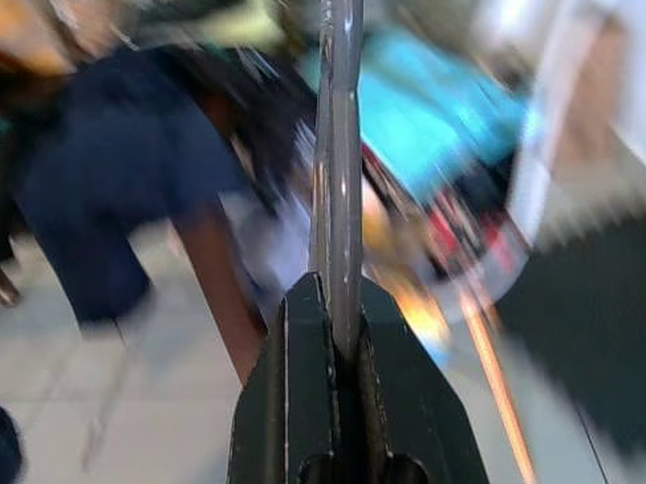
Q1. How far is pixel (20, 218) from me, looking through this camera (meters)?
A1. 0.591 m

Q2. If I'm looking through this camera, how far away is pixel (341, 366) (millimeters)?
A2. 80 mm

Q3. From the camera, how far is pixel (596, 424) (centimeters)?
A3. 106.5 cm

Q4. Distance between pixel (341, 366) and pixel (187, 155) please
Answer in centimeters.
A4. 52.0 cm

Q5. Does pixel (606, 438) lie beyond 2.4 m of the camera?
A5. No

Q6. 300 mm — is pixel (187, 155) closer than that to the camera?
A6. No

